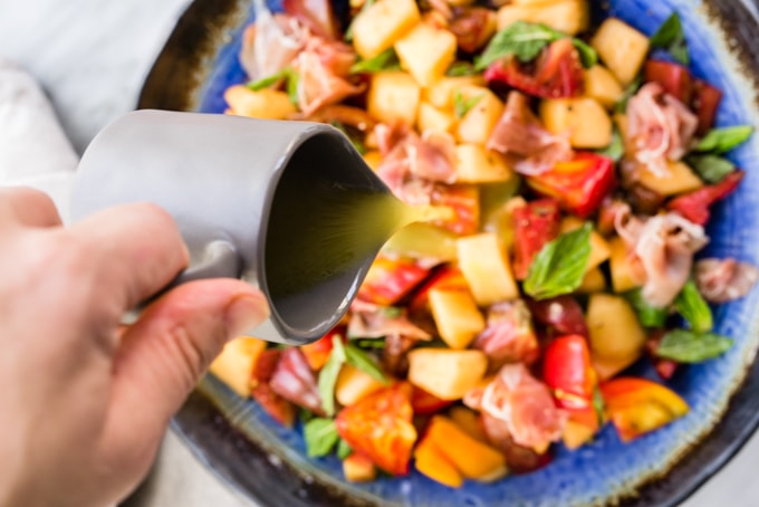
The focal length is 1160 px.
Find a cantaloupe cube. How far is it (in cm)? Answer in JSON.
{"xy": [447, 371], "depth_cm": 50.0}
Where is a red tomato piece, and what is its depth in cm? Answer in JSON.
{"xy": [543, 73], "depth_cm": 49.8}
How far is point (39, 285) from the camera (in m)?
0.307
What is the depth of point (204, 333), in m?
0.331
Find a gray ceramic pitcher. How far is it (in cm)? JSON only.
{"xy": [226, 198], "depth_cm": 35.0}
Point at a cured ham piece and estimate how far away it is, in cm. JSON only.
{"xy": [527, 139], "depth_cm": 49.8}
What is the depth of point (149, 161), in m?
0.357
